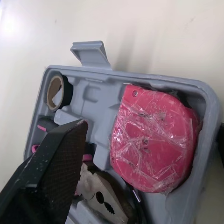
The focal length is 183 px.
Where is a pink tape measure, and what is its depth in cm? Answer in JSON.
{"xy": [151, 140], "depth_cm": 10.0}
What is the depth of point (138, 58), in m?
0.147
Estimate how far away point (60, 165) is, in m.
0.067
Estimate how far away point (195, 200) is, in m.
0.084
